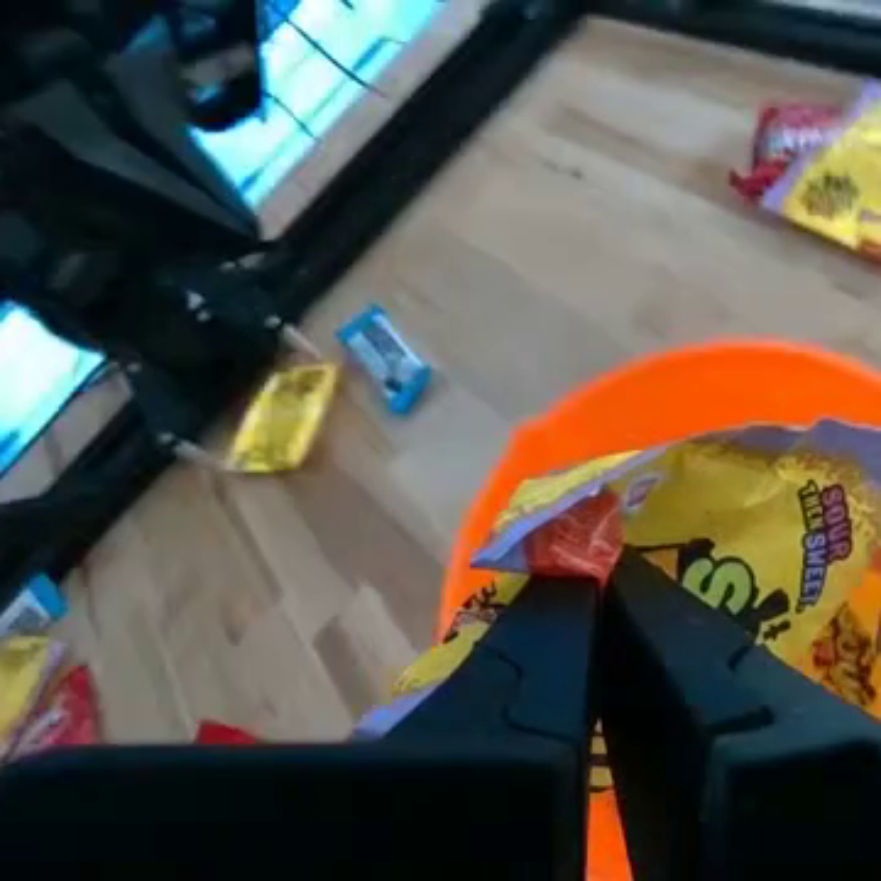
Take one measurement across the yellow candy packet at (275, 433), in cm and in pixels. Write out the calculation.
Physical size ≈ 7.6 cm
Endpoints: (257, 471), (310, 366)
Apparent size = √((310 − 257)² + (471 − 366)²) = 118 px
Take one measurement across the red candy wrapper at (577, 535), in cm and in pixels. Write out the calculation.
Physical size ≈ 1.1 cm
Endpoints: (532, 535), (620, 535)
Apparent size = 620 − 532 = 88 px
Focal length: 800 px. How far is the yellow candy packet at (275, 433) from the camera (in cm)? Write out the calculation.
Distance from the camera = focal length × physical size / apparent size = 800 × 7.6 / 118 = 51.5 cm
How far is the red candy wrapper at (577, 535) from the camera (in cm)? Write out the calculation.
Distance from the camera = focal length × physical size / apparent size = 800 × 1.1 / 88 = 10.0 cm
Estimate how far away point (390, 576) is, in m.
0.406
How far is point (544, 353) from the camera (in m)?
0.425
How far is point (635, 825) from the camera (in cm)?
8.2
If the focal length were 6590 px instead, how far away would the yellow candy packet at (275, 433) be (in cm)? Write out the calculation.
Distance from the camera = focal length × physical size / apparent size = 6590 × 7.6 / 118 = 424.4 cm
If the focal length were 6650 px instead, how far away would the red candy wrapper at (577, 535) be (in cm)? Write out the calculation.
Distance from the camera = focal length × physical size / apparent size = 6650 × 1.1 / 88 = 83.1 cm
